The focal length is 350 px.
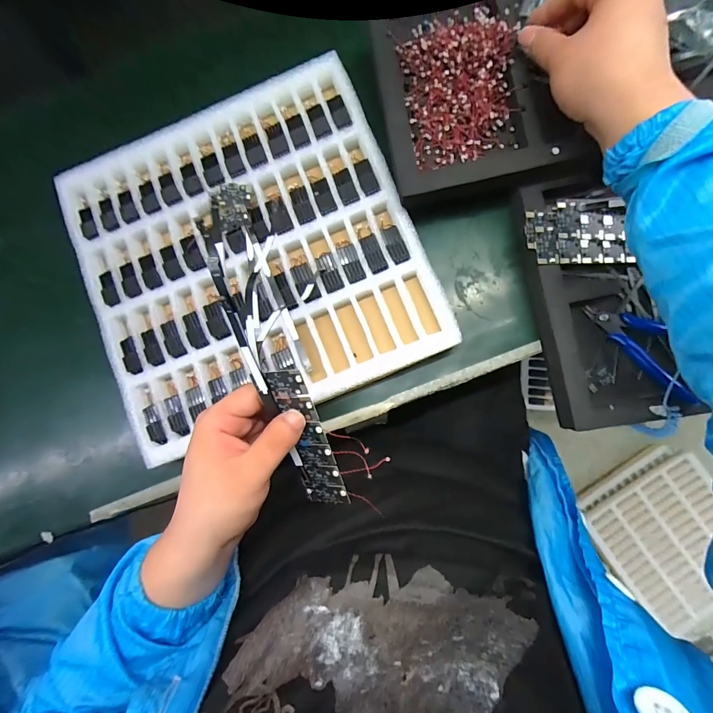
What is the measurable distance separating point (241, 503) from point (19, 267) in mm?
607

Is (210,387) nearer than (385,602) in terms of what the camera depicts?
No

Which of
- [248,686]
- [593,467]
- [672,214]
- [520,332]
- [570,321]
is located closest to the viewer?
[248,686]

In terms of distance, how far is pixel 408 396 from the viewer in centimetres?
37.4

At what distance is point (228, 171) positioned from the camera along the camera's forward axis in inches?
15.23

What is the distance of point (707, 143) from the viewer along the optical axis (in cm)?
21.1

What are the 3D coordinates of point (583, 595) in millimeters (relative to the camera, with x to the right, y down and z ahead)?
(155, 164, 243)

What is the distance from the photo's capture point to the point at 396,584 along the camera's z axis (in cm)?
25.9

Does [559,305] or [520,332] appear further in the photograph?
[520,332]

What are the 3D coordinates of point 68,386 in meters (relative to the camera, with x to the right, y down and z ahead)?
(-0.572, 0.059, 0.706)

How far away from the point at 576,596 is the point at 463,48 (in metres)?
0.464

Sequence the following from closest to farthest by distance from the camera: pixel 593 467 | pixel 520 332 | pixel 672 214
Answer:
pixel 672 214, pixel 520 332, pixel 593 467

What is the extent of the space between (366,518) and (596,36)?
41.1 cm

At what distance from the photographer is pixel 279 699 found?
0.199 meters

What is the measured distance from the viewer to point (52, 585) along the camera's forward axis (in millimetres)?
590

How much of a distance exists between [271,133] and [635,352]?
0.435 m

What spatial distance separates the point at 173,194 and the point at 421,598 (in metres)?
0.456

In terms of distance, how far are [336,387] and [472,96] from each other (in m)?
0.307

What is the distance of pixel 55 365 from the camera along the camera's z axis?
0.661 meters

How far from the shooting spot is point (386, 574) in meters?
0.262

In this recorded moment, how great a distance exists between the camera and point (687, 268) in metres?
0.225

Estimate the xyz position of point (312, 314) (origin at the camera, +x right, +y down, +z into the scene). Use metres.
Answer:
(-0.045, -0.043, 0.364)
